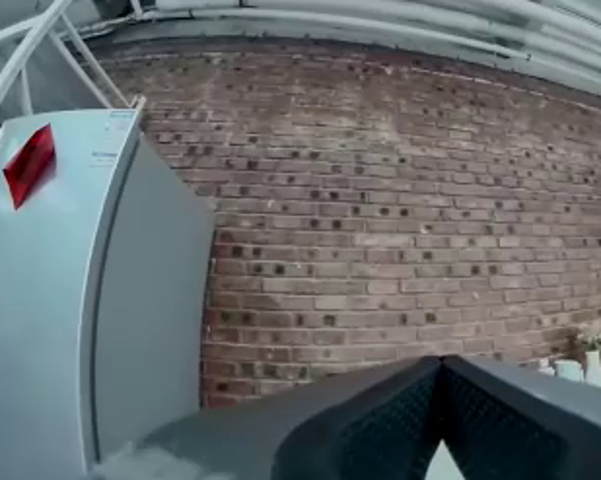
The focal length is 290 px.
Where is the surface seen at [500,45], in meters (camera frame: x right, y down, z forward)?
(0.958, -1.045, 1.077)

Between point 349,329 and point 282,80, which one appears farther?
point 282,80

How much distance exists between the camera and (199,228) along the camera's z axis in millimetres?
1008

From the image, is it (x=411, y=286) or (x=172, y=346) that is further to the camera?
(x=411, y=286)

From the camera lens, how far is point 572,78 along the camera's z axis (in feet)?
3.507

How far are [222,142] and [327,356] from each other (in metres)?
0.948

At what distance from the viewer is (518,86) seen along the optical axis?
46.49 inches

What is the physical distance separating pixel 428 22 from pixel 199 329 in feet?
5.246

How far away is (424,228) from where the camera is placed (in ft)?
3.485

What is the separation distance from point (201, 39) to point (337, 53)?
2.551 ft

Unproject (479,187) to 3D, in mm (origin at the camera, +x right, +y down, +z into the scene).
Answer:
(741, -220, 1065)

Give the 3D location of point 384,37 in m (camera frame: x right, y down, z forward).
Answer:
(0.361, -1.079, 1.317)

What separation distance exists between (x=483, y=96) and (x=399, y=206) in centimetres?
81.7

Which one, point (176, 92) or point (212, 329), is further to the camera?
point (176, 92)

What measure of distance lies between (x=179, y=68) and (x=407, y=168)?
1.277 m

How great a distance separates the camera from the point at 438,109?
47.12 inches

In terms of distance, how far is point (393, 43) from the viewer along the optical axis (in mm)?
1333

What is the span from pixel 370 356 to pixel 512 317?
0.567 meters

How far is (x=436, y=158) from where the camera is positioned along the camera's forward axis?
1.132 m

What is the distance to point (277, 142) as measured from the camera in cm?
125.6

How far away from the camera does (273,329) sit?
106.4cm
